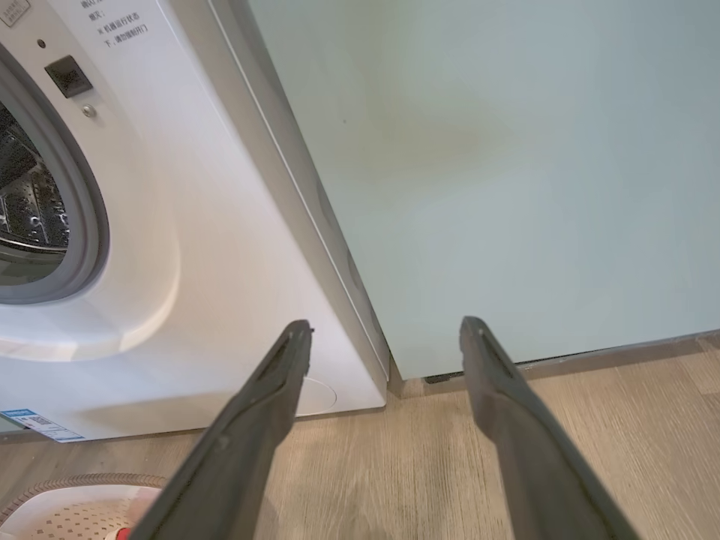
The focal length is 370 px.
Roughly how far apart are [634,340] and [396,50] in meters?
0.415

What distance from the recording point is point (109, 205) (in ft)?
1.019

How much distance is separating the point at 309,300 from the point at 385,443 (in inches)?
10.52

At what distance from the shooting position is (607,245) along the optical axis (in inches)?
12.03

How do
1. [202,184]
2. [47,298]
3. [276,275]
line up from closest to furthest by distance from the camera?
[202,184] < [276,275] < [47,298]

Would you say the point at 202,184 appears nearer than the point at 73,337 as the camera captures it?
Yes

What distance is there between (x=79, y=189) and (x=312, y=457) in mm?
422

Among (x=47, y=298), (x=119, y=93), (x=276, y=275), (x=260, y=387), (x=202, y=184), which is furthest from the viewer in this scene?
(x=47, y=298)

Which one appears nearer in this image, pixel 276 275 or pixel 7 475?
pixel 276 275

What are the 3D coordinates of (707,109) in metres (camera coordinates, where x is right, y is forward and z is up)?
(0.231, 0.223, 0.108)

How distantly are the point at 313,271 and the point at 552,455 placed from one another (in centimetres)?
27.8

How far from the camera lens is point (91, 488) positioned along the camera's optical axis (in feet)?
1.394

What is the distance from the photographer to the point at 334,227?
31.6 centimetres

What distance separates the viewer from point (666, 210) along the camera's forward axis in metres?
0.279

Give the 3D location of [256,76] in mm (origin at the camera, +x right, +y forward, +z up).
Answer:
(-64, 230, 120)

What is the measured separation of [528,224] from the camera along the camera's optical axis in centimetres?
29.2

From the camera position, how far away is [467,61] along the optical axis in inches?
8.37

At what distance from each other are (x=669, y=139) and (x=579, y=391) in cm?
35.1

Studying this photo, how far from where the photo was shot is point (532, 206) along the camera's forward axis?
28.0cm

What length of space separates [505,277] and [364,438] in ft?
1.041

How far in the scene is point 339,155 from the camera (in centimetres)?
25.6

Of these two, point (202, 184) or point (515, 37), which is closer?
point (515, 37)

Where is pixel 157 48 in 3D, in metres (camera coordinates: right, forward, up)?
(-0.114, 0.208, 0.124)
